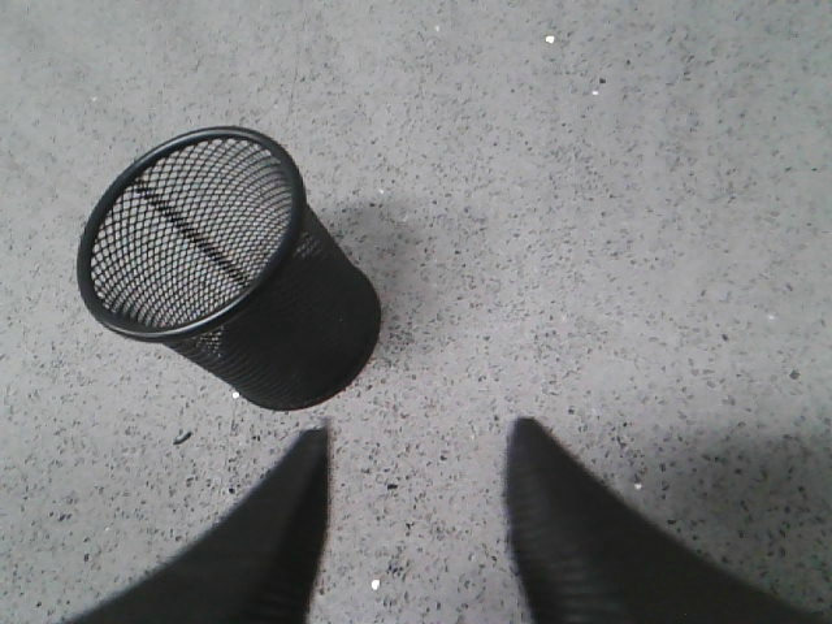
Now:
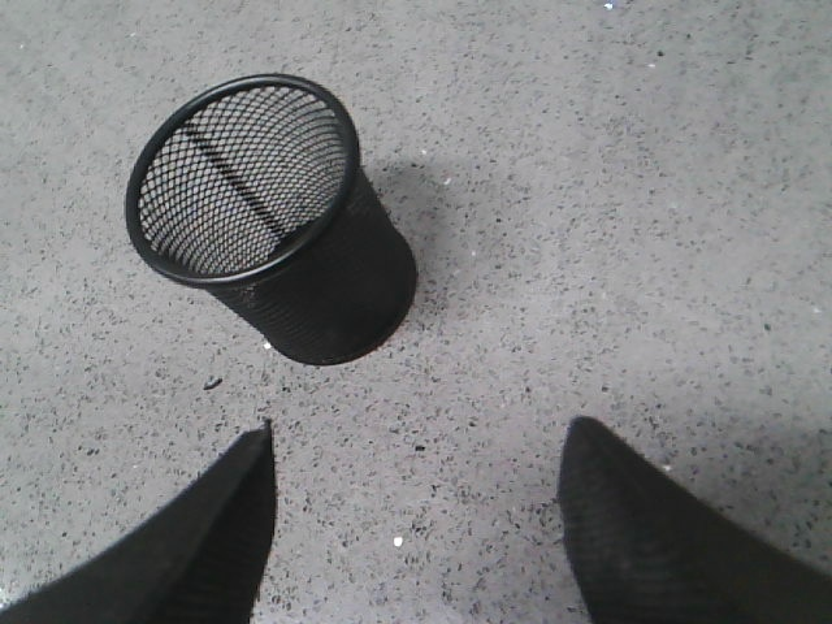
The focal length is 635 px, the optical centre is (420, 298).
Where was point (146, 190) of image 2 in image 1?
[98, 249]
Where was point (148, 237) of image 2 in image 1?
[101, 295]
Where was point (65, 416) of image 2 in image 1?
[36, 482]
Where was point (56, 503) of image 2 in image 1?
[29, 573]
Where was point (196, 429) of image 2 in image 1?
[168, 486]
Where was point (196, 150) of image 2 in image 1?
[149, 206]
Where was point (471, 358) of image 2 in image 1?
[438, 390]
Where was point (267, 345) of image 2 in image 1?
[235, 394]
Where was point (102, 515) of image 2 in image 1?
[75, 582]
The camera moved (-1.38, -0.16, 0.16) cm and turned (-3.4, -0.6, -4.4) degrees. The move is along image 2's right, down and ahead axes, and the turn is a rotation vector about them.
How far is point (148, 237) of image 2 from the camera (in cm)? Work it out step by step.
Same point in image 1: (101, 295)
Lens distortion: small
Without the rotation = (101, 295) rotated by (3.4, 0.6, 4.4) degrees = (111, 233)
Shift in x = 111 - 148 = -37 px
Pixels from centre = 111 - 420 = -309 px
Depth = (focal length * move right - pixels from centre * move ahead) / shift = (635 * (-1.38) - (-309) * 0.16) / (-37) = (-876.3 - (-49.44)) / (-37) = -826.86 / (-37) = 22.3 cm
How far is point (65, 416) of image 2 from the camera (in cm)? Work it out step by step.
Same point in image 1: (36, 482)
Lens distortion: small
Without the rotation = (36, 482) rotated by (3.4, 0.6, 4.4) degrees = (39, 412)
Shift in x = 39 - 65 = -26 px
Pixels from centre = 39 - 420 = -381 px
Depth = (focal length * move right - pixels from centre * move ahead) / shift = (635 * (-1.38) - (-381) * 0.16) / (-26) = (-876.3 - (-60.96)) / (-26) = -815.34 / (-26) = 31.4 cm
